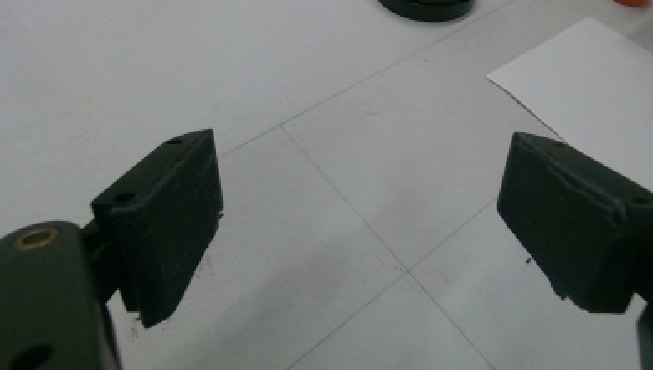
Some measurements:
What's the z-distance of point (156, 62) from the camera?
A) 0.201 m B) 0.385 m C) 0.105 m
A
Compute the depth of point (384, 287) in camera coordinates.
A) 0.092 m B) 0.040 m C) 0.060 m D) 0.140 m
D
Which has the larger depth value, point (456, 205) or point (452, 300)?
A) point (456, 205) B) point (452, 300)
A
